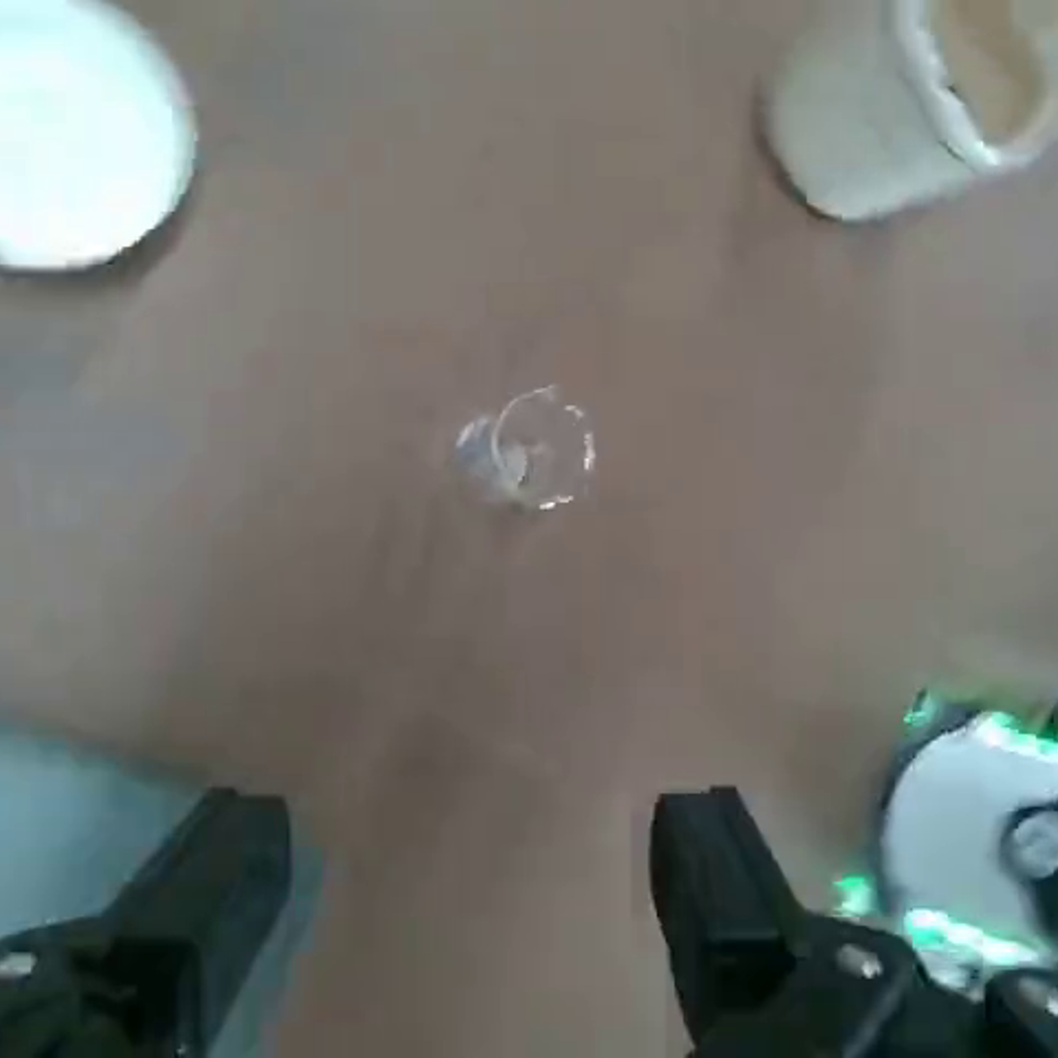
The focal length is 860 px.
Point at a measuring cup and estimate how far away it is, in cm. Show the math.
Location: (527, 450)
Endpoints: (505, 407), (554, 506)
Span in the image = √((554 − 505)² + (506 − 407)²) = 110 px
Physical span ≈ 6.6 cm
Distance = focal length × physical span / span in the image = 860 × 6.6 / 110 = 51.6 cm
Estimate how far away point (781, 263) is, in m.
0.598
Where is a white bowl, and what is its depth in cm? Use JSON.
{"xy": [25, 133], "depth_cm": 38.3}
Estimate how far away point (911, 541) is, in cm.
65.5
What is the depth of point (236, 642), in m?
0.441
